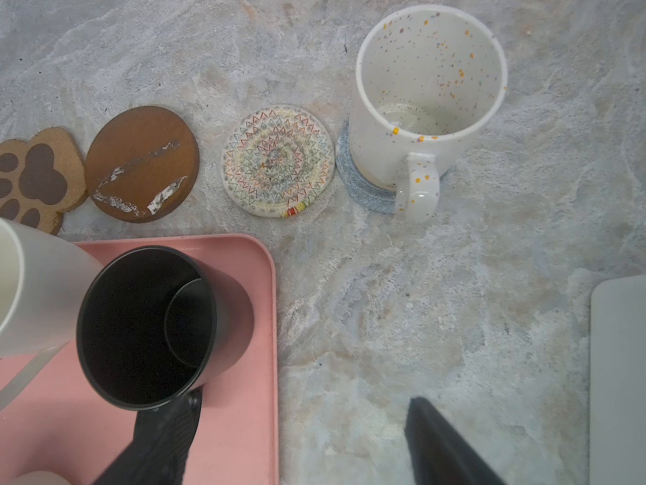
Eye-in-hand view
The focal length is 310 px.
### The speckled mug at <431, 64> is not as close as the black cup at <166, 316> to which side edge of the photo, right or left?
left

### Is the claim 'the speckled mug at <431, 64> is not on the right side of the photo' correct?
no

